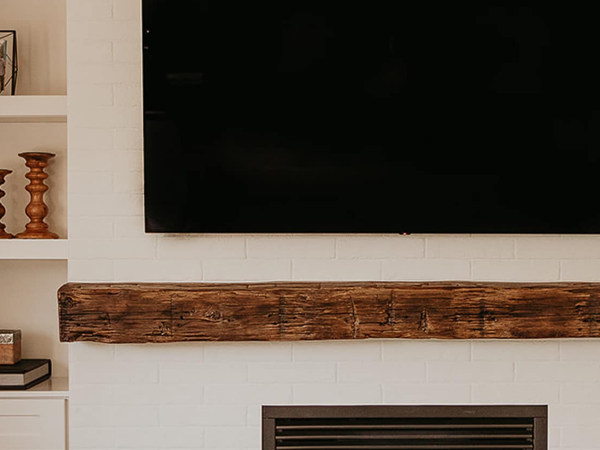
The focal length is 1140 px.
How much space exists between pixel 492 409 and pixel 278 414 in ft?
2.06

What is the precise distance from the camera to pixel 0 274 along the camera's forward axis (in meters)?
3.85

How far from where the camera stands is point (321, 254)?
10.9ft

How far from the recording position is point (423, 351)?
3.32m

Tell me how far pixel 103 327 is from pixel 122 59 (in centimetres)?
78

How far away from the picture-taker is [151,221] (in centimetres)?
332

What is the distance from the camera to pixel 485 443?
3.32 metres

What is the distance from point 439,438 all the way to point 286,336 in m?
0.55

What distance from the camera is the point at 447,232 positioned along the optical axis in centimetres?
327

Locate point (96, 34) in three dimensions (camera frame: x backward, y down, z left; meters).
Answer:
(-3.38, -0.55, 0.58)

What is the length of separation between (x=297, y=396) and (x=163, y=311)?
0.46 meters

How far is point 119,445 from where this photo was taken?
3.39 metres

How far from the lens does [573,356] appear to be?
10.9ft

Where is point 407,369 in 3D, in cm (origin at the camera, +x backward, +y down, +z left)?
(-332, 43, -31)

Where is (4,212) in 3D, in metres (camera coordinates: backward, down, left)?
(-3.74, -0.04, 0.94)

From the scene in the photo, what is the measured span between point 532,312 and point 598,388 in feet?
1.07

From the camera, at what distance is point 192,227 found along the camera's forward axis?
331 centimetres
